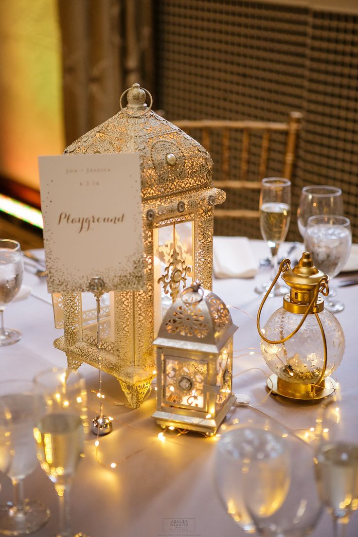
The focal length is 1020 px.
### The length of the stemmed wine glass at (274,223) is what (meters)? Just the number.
0.20

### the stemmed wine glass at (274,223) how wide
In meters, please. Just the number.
0.05

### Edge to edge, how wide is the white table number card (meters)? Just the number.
0.12

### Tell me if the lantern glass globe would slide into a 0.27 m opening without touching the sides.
Yes

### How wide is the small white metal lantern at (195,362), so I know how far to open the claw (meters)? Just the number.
0.09

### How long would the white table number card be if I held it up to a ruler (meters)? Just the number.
0.17

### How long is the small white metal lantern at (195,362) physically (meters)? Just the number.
0.18

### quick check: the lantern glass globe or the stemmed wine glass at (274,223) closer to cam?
lantern glass globe

